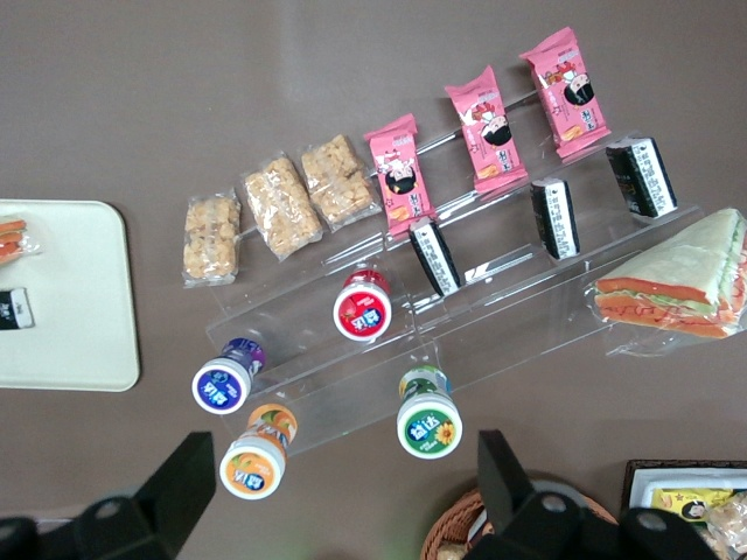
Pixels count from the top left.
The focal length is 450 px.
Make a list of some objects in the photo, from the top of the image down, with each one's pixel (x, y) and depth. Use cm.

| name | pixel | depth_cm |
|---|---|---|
| pink snack package | [560, 78] | 46.9 |
| pink snack package | [392, 147] | 49.1 |
| black and white package | [636, 165] | 41.5 |
| pink snack package | [498, 167] | 49.3 |
| wrapped beige snack bar | [341, 191] | 51.9 |
| black and white package | [551, 200] | 42.1 |
| wrapped beige snack bar | [285, 217] | 53.6 |
| wrapped beige snack bar | [211, 229] | 54.4 |
| black and white package | [432, 251] | 43.5 |
| wrapped sandwich | [693, 281] | 33.6 |
| clear acrylic display stand | [515, 305] | 59.0 |
| red labeled white bottle | [362, 312] | 42.5 |
| black and white package | [15, 314] | 59.1 |
| white tray | [83, 336] | 62.0 |
| blue labeled white bottle | [224, 383] | 44.5 |
| orange labeled white bottle | [253, 466] | 39.3 |
| white tray | [646, 482] | 60.7 |
| yellow snack package | [693, 504] | 59.7 |
| brown wicker basket | [453, 526] | 62.6 |

